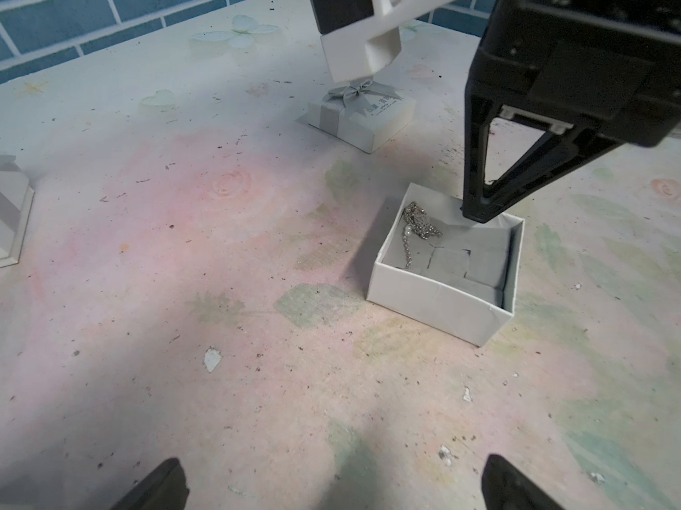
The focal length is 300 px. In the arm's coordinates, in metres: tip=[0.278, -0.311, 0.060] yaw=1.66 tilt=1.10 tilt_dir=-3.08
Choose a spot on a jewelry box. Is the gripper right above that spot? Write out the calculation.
Jewelry box: at (437, 298)
Going straight down, the gripper lands at: (328, 478)
Error right in the picture ≈ 0.056 m
Error up in the picture ≈ 0.073 m
Picture right, in the arm's axes = (cos(yaw), sin(yaw)) = (cos(1.66), sin(1.66)) = (-0.089, 0.996)
Picture up, in the arm's axes = (-sin(yaw), cos(yaw)) = (-0.996, -0.089)
Move = error right * picture right + error up * picture up = 0.056 * (-0.089, 0.996) + 0.073 * (-0.996, -0.089) = (-0.078, 0.049) m
New position = tip + move = (0.278, -0.311) + (-0.078, 0.049) = (0.200, -0.262) m
Distance to move = sqrt((-0.078)^2 + 0.049^2) = 0.092 m
Lined up (within 0.02 m)? 0.092 >= 0.02, so no
